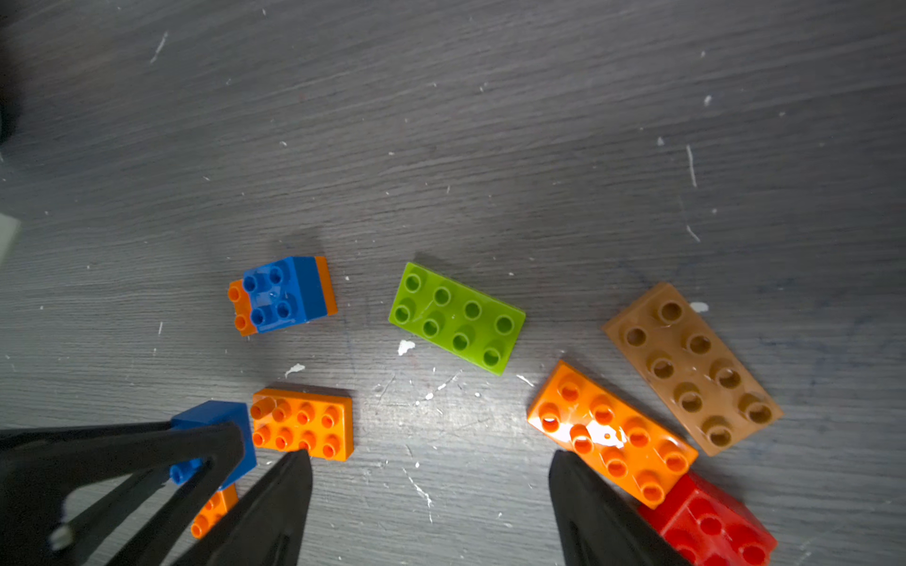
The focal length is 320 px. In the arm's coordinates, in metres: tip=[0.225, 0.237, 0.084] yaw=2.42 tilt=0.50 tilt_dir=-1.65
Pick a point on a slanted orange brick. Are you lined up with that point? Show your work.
Slanted orange brick: pixel (621, 443)
Where the gripper would land: (485, 380)
Gap right in the picture: about 0.062 m
Gap up in the picture: about -0.016 m
Picture right, in the arm's axes = (cos(yaw), sin(yaw)) = (cos(2.42), sin(2.42)) = (-0.751, 0.661)
Picture up, in the arm's axes = (-sin(yaw), cos(yaw)) = (-0.661, -0.751)
Move = gap right * picture right + gap up * picture up = 0.062 * (-0.751, 0.661) + (-0.016) * (-0.661, -0.751) = (-0.036, 0.053) m
New position = tip + move = (0.225, 0.237) + (-0.036, 0.053) = (0.189, 0.290) m
Length of the move = sqrt((-0.036)^2 + 0.053^2) = 0.064 m
Lined up (within 0.02 m)? 0.064 >= 0.02, so no
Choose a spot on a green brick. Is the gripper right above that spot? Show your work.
Green brick: pixel (464, 321)
Where the gripper would land: (485, 380)
Gap right in the picture: about -0.009 m
Gap up in the picture: about 0.030 m
Picture right, in the arm's axes = (cos(yaw), sin(yaw)) = (cos(2.42), sin(2.42)) = (-0.751, 0.661)
Picture up, in the arm's axes = (-sin(yaw), cos(yaw)) = (-0.661, -0.751)
Move = gap right * picture right + gap up * picture up = -0.009 * (-0.751, 0.661) + 0.030 * (-0.661, -0.751) = (-0.013, -0.028) m
New position = tip + move = (0.225, 0.237) + (-0.013, -0.028) = (0.212, 0.209) m
Length of the move = sqrt((-0.013)^2 + (-0.028)^2) = 0.031 m
Lined up (within 0.02 m)? 0.031 >= 0.02, so no
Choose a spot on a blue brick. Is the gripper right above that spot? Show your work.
Blue brick: pixel (281, 286)
Where the gripper would land: (485, 380)
Gap right in the picture: about -0.094 m
Gap up in the picture: about 0.045 m
Picture right, in the arm's axes = (cos(yaw), sin(yaw)) = (cos(2.42), sin(2.42)) = (-0.751, 0.661)
Picture up, in the arm's axes = (-sin(yaw), cos(yaw)) = (-0.661, -0.751)
Move = gap right * picture right + gap up * picture up = -0.094 * (-0.751, 0.661) + 0.045 * (-0.661, -0.751) = (0.041, -0.096) m
New position = tip + move = (0.225, 0.237) + (0.041, -0.096) = (0.266, 0.141) m
Length of the move = sqrt(0.041^2 + (-0.096)^2) = 0.104 m
Lined up (within 0.02 m)? 0.104 >= 0.02, so no
